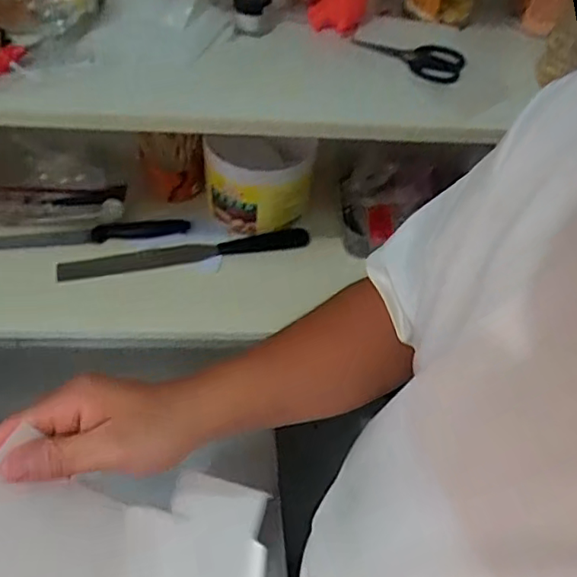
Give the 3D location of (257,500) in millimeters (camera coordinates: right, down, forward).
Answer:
(-25, 169, 458)

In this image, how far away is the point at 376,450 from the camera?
38.9cm

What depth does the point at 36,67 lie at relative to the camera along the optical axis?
1.700ft

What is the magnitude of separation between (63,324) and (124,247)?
0.438ft

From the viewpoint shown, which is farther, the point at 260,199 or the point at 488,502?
the point at 260,199

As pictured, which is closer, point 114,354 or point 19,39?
point 19,39

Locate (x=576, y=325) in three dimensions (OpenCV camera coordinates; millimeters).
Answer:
(112, 14, 224)

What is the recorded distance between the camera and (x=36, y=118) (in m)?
0.502

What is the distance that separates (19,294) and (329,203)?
1.344 ft

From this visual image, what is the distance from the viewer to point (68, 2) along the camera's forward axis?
1.732ft

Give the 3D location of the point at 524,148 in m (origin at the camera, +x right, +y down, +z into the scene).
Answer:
(0.117, -0.069, 0.285)

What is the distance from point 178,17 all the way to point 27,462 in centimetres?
44.3

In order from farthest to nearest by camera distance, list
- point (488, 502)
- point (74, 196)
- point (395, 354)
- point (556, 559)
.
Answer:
point (74, 196) → point (395, 354) → point (488, 502) → point (556, 559)

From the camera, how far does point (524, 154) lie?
0.931ft

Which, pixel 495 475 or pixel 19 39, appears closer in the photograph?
pixel 495 475

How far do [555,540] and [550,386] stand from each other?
0.057 meters

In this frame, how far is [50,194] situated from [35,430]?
524 millimetres

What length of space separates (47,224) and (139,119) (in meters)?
0.324

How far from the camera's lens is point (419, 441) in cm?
31.7

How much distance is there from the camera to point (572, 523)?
0.207 meters

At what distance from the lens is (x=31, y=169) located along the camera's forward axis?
768 mm

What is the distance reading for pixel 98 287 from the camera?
71.8 centimetres

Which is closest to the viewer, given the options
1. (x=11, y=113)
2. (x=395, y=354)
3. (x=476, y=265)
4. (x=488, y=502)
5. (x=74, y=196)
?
(x=488, y=502)
